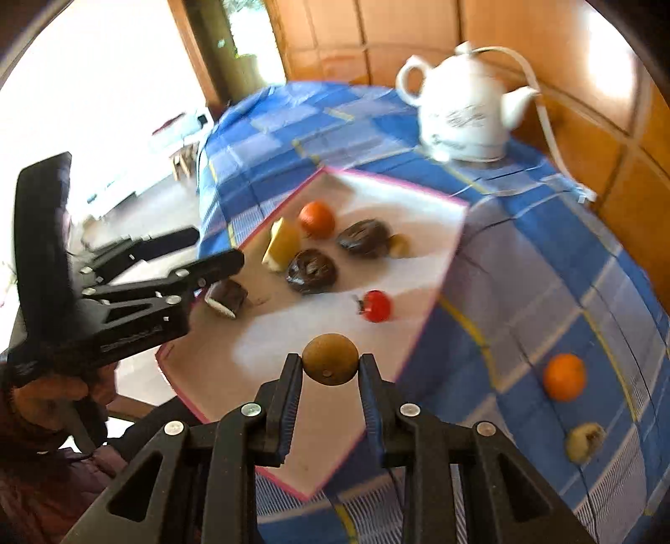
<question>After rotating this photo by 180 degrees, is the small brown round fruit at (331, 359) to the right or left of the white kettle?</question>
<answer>right</answer>
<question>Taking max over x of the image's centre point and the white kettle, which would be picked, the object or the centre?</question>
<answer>the object</answer>
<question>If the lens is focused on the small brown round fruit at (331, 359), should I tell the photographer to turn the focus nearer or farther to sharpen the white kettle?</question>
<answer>farther</answer>
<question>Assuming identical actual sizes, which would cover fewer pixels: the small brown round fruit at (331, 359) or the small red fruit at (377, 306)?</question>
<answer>the small red fruit</answer>
